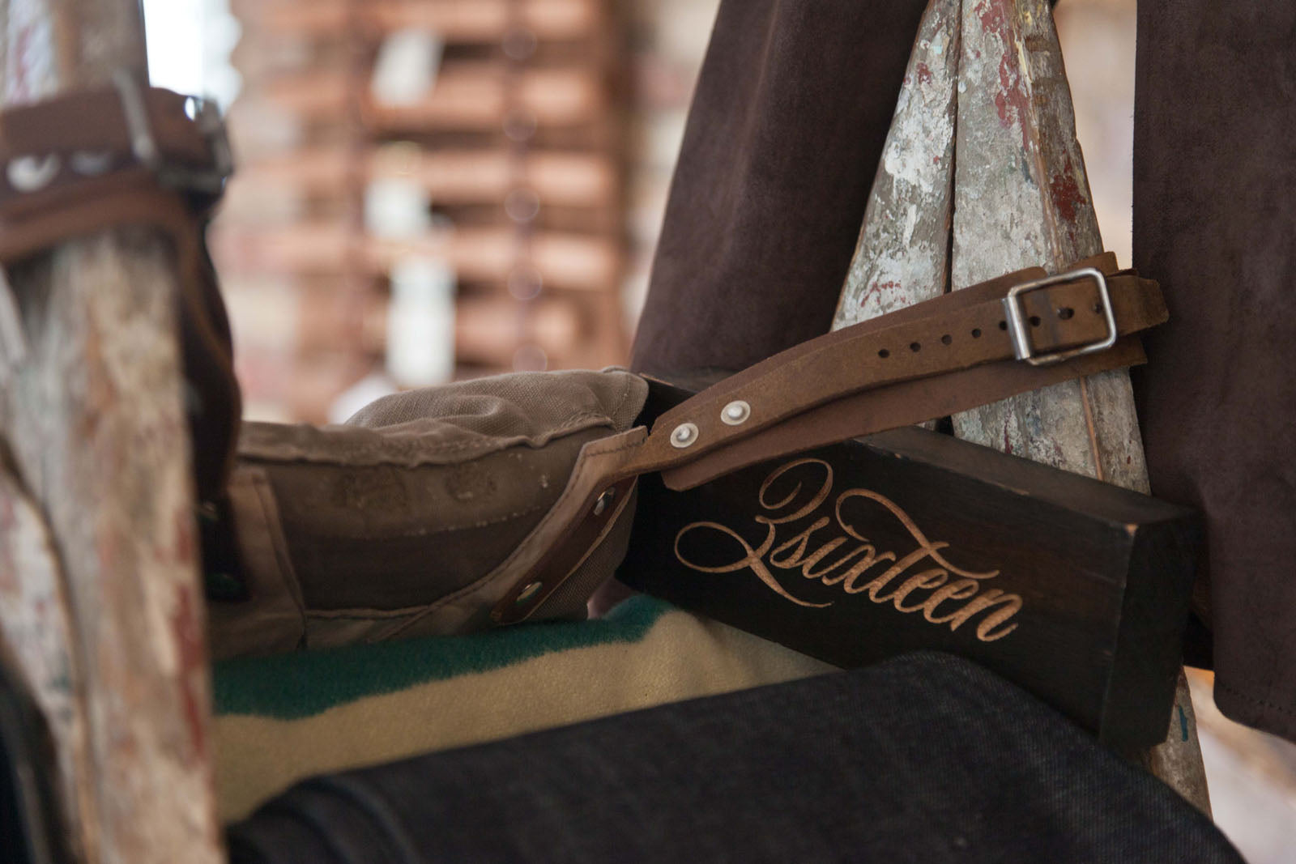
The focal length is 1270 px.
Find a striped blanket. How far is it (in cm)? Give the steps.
Pixel: (466, 689)
Endpoints: (218, 731), (824, 663)
Span in the image = √((824 - 218)² + (731 - 663)²) = 610 px
Real span ≈ 21.6 cm
Distance = focal length · real span / span in the image = 1270 · 21.6 / 610 = 45.0 cm
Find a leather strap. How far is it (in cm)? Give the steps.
Pixel: (870, 389)
Endpoints: (496, 606), (1150, 280)
Span in the image = √((1150 - 496)² + (606 - 280)²) = 731 px
Real span ≈ 27.7 cm
Distance = focal length · real span / span in the image = 1270 · 27.7 / 731 = 48.1 cm
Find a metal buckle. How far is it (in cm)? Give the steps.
Pixel: (1024, 328)
Endpoints: (1008, 333), (1111, 300)
Span in the image = √((1111 - 1008)² + (333 - 300)²) = 108 px
Real span ≈ 4.0 cm
Distance = focal length · real span / span in the image = 1270 · 4.0 / 108 = 47.0 cm
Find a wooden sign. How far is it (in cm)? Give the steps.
Pixel: (937, 565)
Endpoints: (638, 511), (1186, 615)
Span in the image = √((1186 - 638)² + (615 - 511)²) = 558 px
Real span ≈ 20.9 cm
Distance = focal length · real span / span in the image = 1270 · 20.9 / 558 = 47.6 cm
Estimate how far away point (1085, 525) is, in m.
0.436
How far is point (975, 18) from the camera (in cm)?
52.3
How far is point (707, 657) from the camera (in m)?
0.525
